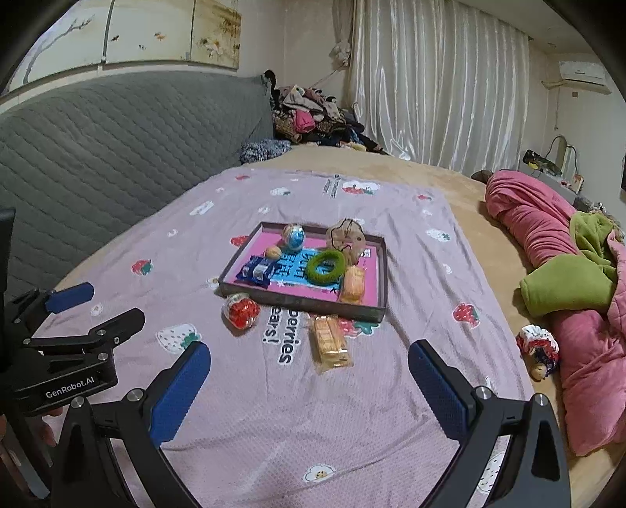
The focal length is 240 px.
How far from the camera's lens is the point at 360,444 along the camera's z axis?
22.8cm

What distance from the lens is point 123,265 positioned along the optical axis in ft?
1.517

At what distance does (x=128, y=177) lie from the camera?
1.971 feet

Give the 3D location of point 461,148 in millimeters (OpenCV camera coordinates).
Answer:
(1718, -1426, 2071)

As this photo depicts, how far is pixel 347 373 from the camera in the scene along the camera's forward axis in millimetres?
307

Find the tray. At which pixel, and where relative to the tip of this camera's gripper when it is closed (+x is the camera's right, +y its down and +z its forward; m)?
[308,303], offset (-0.004, 0.014, 0.273)

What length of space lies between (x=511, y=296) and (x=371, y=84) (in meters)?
2.462

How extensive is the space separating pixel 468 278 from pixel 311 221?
42.5 cm

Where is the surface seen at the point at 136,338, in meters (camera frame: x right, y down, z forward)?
(-0.300, 0.114, 0.323)

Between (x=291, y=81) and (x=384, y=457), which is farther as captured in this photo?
(x=291, y=81)

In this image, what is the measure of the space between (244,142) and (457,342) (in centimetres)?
146.7

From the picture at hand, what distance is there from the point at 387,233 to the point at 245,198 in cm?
46.9

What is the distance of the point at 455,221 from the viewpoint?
687 mm

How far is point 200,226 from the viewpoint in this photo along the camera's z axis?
61.3cm

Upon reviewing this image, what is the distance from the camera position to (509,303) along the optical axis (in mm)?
423

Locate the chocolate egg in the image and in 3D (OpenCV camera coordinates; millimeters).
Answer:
[240,310], at (-108, 58, 357)

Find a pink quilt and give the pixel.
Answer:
(548,234)

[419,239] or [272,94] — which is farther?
[272,94]

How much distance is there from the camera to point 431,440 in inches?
8.70

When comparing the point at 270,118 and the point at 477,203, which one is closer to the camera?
the point at 477,203
